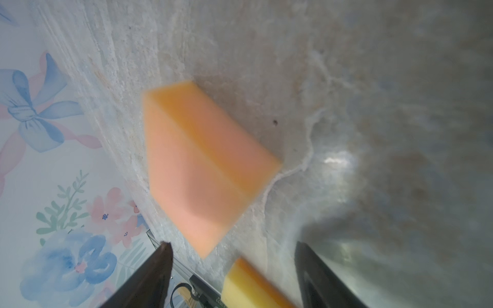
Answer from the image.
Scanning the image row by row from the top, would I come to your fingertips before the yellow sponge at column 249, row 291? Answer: Yes.
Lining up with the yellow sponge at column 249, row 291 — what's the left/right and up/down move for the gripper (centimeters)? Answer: 1 cm right and 7 cm down in the end effector's frame.
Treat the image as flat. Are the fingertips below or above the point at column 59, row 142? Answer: In the image, the fingertips are below the point at column 59, row 142.
